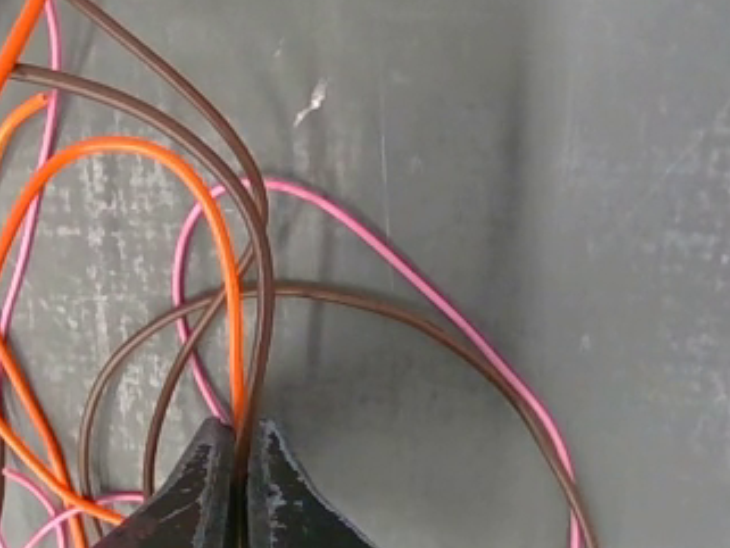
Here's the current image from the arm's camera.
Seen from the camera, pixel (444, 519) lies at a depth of 14.6 cm.
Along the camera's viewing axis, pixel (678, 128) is 12.2 cm out.
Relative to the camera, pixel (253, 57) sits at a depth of 13.2 cm.
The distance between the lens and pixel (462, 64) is 12.6 cm.
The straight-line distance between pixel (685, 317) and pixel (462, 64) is 4.7 cm.
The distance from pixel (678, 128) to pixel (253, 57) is 5.9 cm.
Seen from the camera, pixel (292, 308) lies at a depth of 14.2 cm.
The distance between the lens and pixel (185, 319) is 14.6 cm.
